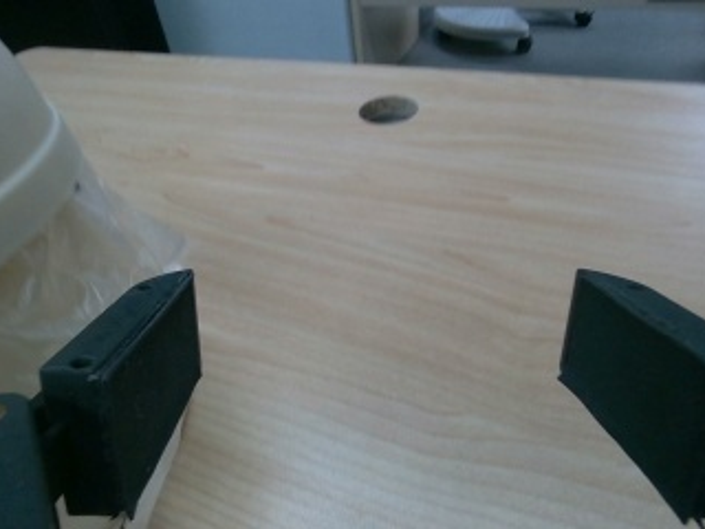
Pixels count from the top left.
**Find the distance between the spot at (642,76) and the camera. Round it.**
Roughly 154 cm.

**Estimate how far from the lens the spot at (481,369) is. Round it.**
21 cm from the camera.

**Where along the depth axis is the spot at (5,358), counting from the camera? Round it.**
The camera is 11 cm from the spot at (5,358).

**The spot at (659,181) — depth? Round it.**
Depth: 29 cm.

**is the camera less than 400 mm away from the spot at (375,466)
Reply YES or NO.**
YES.

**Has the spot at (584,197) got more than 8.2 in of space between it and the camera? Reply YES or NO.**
YES.

